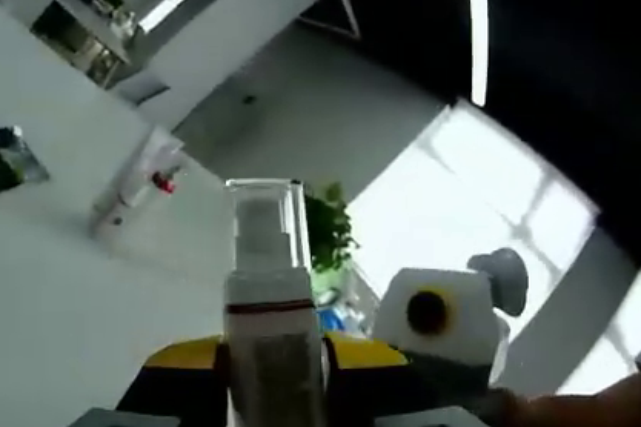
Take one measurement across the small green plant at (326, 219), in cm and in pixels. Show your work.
Real span ~ 29.4 cm
Endpoints: (320, 192), (337, 267)
Span in the image = sqrt((337 - 320)**2 + (267 - 192)**2) = 77 px
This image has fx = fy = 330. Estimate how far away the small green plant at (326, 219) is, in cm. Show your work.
Depth = focal length * real span / span in the image = 330 * 29.4 / 77 = 126.0 cm
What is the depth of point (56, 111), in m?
0.57
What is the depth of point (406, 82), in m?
2.97
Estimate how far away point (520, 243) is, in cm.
200.8
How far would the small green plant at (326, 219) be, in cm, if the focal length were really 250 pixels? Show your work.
Depth = focal length * real span / span in the image = 250 * 29.4 / 77 = 95.5 cm
